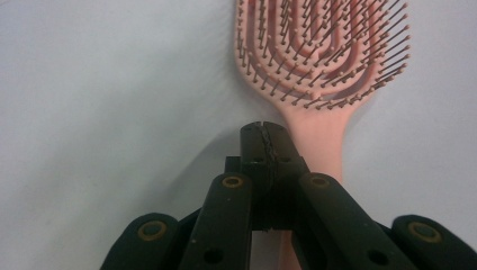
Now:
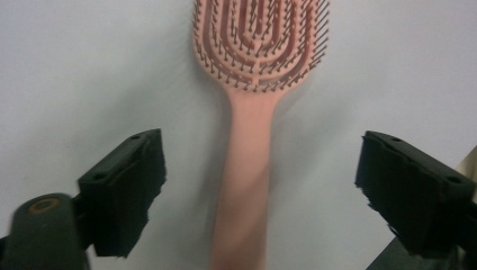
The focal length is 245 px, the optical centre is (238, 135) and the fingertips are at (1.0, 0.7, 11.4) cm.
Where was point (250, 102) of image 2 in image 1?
[314, 123]
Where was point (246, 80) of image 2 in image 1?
[306, 95]
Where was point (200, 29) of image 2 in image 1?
[243, 40]
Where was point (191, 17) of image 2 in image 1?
[230, 27]
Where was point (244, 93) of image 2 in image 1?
[305, 112]
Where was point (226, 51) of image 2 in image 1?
[277, 62]
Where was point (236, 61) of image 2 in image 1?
[291, 73]
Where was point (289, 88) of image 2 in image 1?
[360, 102]
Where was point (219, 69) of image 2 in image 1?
[271, 84]
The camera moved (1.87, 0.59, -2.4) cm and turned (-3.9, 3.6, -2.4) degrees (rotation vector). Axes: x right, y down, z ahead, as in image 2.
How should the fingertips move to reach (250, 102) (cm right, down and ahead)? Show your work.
In image 1: (314, 123)
Lens distortion: small
With the camera's turn undone = (314, 123) rotated by (3.9, -3.6, 2.4) degrees = (299, 109)
Parallax in x = 299 - 250 = 49 px
Pixels from centre = 299 - 238 = 61 px
Depth = (focal length * move right - pixels from centre * move ahead) / parallax = (245 * 1.87 - 61 * (-2.4)) / 49 = (458.15 - (-146.4)) / 49 = 604.55 / 49 = 12.3 cm
Right of the camera = (x - centre x) * depth / focal length = (250 - 238) * 12.3 / 245 = 0.6 cm
Down from the camera = (y - centre y) * depth / focal length = (102 - 135) * 12.3 / 245 = -1.7 cm
From the fingertips = (right, down, depth) - fingertips = (0.6, -1.7, 12.3) - (1.0, 0.7, 11.4) = (-0.4, -2.4, 0.9) cm
Between the fingers? no
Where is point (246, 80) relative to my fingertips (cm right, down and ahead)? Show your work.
In image 1: (306, 95)
Lens distortion: small
With the camera's turn undone = (306, 95) rotated by (3.9, -3.6, 2.4) degrees = (292, 81)
Parallax in x = 292 - 246 = 46 px
Pixels from centre = 292 - 238 = 54 px
Depth = (focal length * move right - pixels from centre * move ahead) / parallax = (245 * 1.87 - 54 * (-2.4)) / 46 = (458.15 - (-129.6)) / 46 = 587.75 / 46 = 12.8 cm
Right of the camera = (x - centre x) * depth / focal length = (246 - 238) * 12.8 / 245 = 0.4 cm
Down from the camera = (y - centre y) * depth / focal length = (80 - 135) * 12.8 / 245 = -2.9 cm
From the fingertips = (right, down, depth) - fingertips = (0.4, -2.9, 12.8) - (1.0, 0.7, 11.4) = (-0.6, -3.6, 1.4) cm
Between the fingers? no
